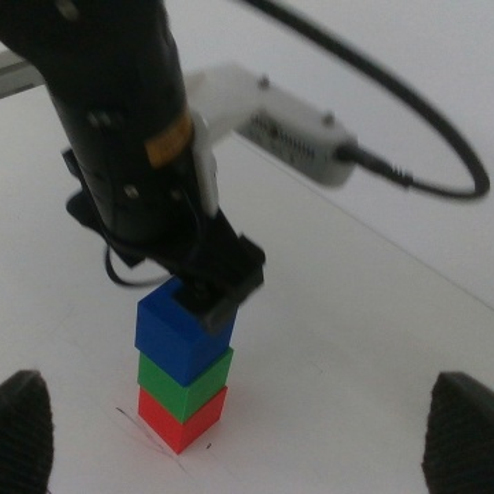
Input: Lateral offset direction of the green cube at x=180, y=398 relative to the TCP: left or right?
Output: left
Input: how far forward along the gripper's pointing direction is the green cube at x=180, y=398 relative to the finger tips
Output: about 278 millimeters
